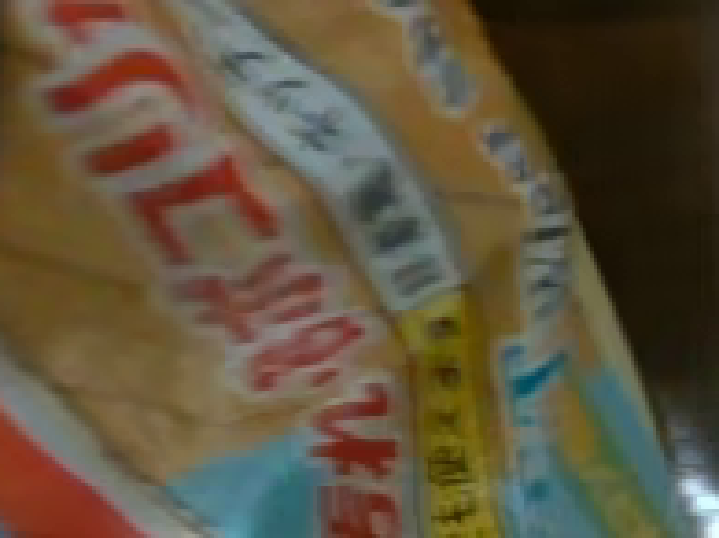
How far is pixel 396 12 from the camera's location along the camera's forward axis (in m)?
0.086

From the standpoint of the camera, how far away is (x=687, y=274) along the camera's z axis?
0.098 meters

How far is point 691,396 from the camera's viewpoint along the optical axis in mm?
102

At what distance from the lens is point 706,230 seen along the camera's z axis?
0.097 meters

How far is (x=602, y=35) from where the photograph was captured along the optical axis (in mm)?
92

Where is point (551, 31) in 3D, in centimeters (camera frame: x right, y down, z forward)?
(1.5, -1.8, 9.2)

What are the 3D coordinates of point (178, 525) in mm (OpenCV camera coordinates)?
(-13, 20, 93)

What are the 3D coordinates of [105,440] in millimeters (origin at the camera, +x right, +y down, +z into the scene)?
(-19, 13, 91)

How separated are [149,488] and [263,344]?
1.4cm

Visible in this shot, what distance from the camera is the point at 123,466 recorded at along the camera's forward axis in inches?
3.59

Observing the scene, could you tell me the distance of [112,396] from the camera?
0.090 meters

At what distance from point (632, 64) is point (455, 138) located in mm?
17

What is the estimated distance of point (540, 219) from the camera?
0.090 m

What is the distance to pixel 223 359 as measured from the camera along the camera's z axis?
0.293ft
